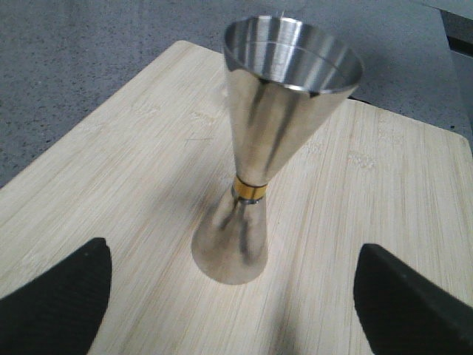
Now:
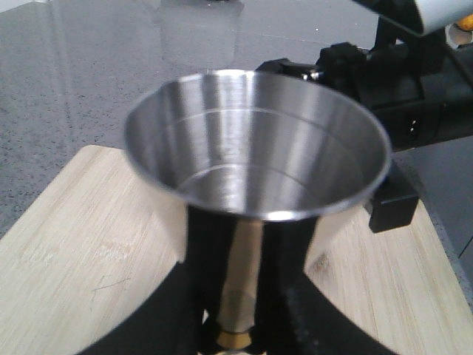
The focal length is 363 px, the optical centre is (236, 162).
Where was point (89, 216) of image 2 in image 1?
[182, 91]
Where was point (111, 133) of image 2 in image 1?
[196, 38]
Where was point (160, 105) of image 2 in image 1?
moved
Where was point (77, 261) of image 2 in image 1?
[173, 119]
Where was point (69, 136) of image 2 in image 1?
[161, 33]
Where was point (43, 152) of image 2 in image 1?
[142, 41]
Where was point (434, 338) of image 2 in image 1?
[451, 233]
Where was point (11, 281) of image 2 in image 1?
[126, 120]
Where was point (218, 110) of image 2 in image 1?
moved
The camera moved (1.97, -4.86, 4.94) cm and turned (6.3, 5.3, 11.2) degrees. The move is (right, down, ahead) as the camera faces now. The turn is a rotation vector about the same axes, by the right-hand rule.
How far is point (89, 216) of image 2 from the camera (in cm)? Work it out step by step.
Match in image 1: (182, 91)
Lens distortion: small
Corrected for the turn = (182, 91) rotated by (-6.3, -5.3, -11.2) degrees = (139, 146)
Shift in y = 146 − 216 = -70 px
Pixels from centre = 146 − 162 = -16 px
Depth = (focal length × move down − pixels from centre × move ahead) ÷ shift = (363 × (-4.86) − (-16) × 4.94) ÷ (-70) = (-1764.18 − (-79.04)) ÷ (-70) = -1685.14 ÷ (-70) = 24.1 cm
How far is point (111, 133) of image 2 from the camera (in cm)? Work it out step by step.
Match in image 1: (196, 38)
Lens distortion: small
Corrected for the turn = (196, 38) rotated by (-6.3, -5.3, -11.2) degrees = (144, 92)
Shift in y = 92 − 133 = -41 px
Pixels from centre = 92 − 162 = -70 px
Depth = (focal length × move down − pixels from centre × move ahead) ÷ shift = (363 × (-4.86) − (-70) × 4.94) ÷ (-41) = (-1764.18 − (-345.8)) ÷ (-41) = -1418.38 ÷ (-41) = 34.6 cm
